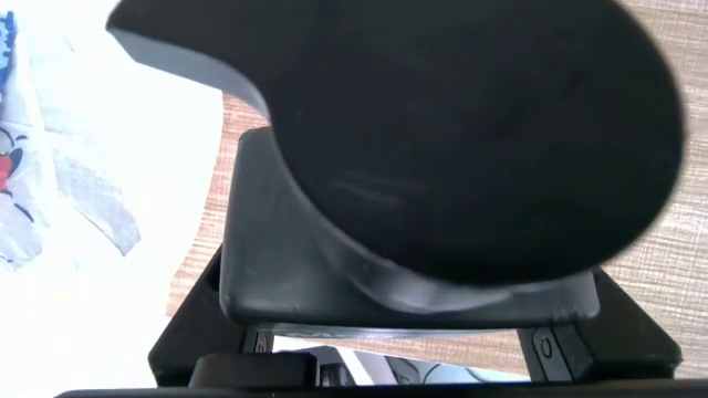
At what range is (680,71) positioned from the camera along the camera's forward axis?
227 millimetres

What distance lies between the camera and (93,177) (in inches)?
9.80

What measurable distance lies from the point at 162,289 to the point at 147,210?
0.187 feet

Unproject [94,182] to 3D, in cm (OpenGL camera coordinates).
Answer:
(-17.9, 1.1, -24.9)

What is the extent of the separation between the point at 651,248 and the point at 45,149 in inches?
16.76

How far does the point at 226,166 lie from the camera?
0.241 m

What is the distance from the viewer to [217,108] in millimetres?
237

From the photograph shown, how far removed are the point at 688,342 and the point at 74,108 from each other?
1.498ft

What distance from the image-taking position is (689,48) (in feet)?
0.734

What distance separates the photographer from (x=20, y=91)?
0.246m

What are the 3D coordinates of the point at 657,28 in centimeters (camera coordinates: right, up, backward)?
(19.1, 10.7, -22.4)

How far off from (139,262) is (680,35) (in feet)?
1.262

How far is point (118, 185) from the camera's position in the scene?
24.9 cm

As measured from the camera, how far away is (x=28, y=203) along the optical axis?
0.254m

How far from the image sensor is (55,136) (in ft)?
0.810

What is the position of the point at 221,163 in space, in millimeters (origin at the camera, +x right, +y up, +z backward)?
(-87, 23, -241)

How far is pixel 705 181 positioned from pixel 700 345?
0.116 metres

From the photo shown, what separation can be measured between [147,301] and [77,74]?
162 mm
